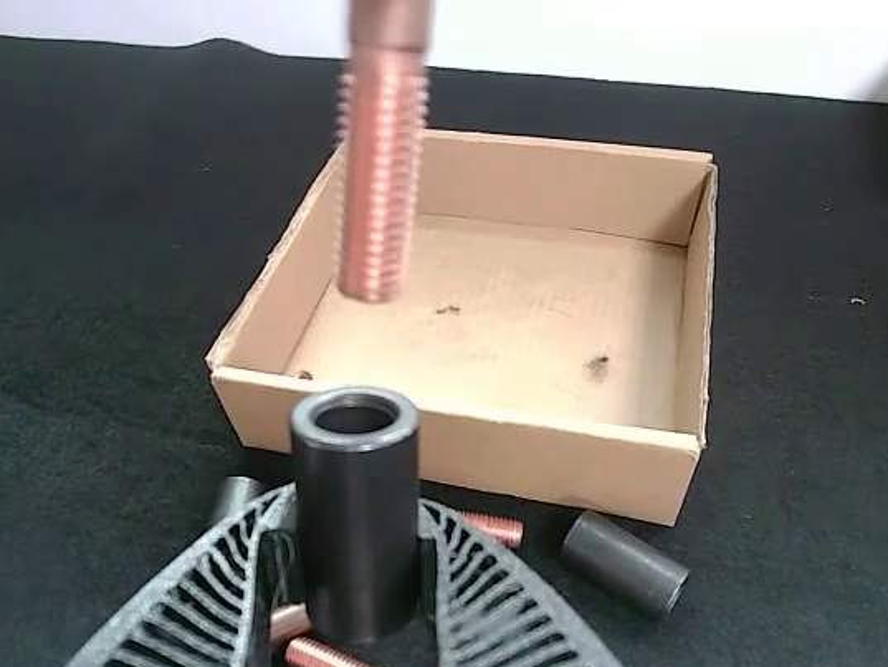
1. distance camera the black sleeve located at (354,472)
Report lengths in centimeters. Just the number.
11.2
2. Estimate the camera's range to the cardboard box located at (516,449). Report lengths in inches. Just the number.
10.5
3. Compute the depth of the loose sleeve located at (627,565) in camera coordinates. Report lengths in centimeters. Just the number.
24.1
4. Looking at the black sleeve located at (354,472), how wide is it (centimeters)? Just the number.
1.9
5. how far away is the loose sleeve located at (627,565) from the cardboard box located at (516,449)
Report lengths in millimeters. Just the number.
54
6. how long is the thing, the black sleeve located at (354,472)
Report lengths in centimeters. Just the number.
4.3
